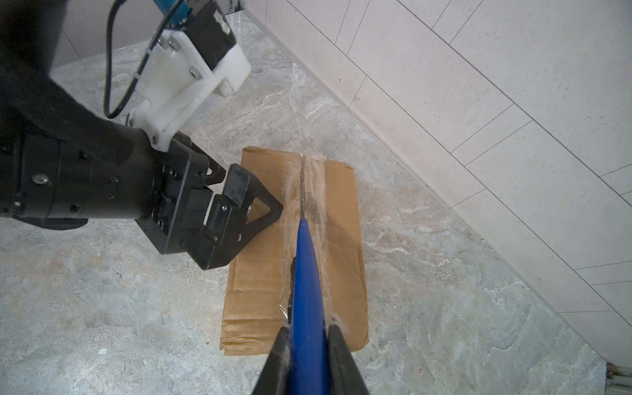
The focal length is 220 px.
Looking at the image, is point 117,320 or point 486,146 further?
point 486,146

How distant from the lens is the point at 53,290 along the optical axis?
276 mm

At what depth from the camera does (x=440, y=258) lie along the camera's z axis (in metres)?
0.45

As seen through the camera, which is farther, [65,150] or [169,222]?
[169,222]

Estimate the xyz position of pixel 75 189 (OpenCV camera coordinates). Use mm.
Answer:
(-115, -12, 112)

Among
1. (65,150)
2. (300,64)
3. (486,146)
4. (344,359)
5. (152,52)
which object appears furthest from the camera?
(300,64)

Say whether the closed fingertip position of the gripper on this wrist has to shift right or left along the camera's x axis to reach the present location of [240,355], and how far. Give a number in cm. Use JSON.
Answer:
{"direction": "left", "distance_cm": 4.7}

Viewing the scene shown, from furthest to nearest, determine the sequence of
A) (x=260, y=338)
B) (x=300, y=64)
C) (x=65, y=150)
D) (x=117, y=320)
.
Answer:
(x=300, y=64)
(x=117, y=320)
(x=260, y=338)
(x=65, y=150)

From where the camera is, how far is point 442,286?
42.2 centimetres

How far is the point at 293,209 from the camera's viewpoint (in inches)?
8.56

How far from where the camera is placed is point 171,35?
0.424 ft

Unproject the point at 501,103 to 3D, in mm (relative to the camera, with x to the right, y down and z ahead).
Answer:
(324, -169, 363)

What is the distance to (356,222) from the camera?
0.23 m

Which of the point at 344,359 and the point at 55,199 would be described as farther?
the point at 55,199

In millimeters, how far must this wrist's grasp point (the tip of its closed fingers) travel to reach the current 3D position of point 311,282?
23

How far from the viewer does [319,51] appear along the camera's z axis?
52.9 centimetres

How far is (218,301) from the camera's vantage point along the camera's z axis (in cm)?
31.7

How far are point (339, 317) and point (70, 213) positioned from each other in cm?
18.9

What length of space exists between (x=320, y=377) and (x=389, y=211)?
42.4 centimetres

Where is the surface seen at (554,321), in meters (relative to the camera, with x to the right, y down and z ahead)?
(0.526, 0.211, 0.464)

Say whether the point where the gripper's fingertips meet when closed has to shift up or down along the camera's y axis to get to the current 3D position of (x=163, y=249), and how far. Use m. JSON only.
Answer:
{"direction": "up", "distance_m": 0.030}

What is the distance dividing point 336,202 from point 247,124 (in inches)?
11.66

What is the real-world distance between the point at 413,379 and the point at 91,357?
442 millimetres

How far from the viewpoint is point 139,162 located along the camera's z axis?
0.13m

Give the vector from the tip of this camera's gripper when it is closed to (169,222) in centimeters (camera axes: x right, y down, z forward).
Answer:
(-8.3, -4.5, 4.4)

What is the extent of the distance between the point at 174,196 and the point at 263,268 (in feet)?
0.29

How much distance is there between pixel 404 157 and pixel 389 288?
29.5 cm
